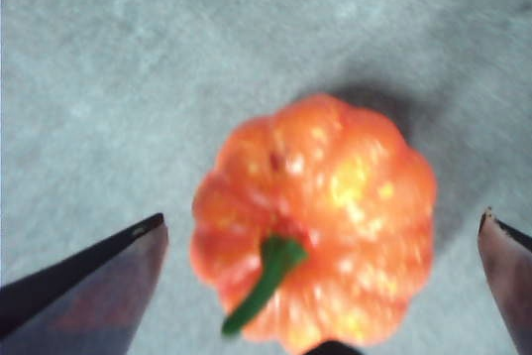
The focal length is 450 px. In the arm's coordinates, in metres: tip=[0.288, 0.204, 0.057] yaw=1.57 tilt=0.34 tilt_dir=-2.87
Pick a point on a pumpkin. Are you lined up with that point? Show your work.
Pumpkin: pixel (315, 220)
Spot straight below the gripper: (324, 225)
Error right in the image ≈ -0.002 m
Error up in the image ≈ 0.002 m
Image right, in the arm's axes = (cos(yaw), sin(yaw)) = (cos(1.57), sin(1.57)) = (0.001, 1.000)
Image up, in the arm's axes = (-sin(yaw), cos(yaw)) = (-1.000, 0.001)
Move = error right × image right + error up × image up = -0.002 × (0.001, 1.000) + 0.002 × (-1.000, 0.001) = (-0.002, -0.002) m
New position = tip + move = (0.288, 0.204) + (-0.002, -0.002) = (0.286, 0.202) m
Length of the move = √((-0.002)² + (-0.002)²) = 0.003 m
Lined up (within 0.02 m)? 0.003 < 0.02, so yes
